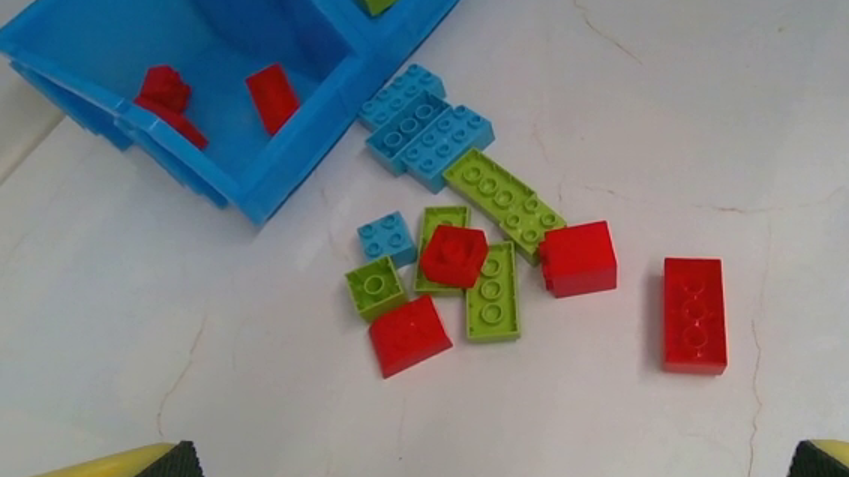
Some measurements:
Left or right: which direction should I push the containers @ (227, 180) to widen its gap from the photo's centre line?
left

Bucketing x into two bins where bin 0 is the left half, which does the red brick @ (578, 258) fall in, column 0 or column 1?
column 1

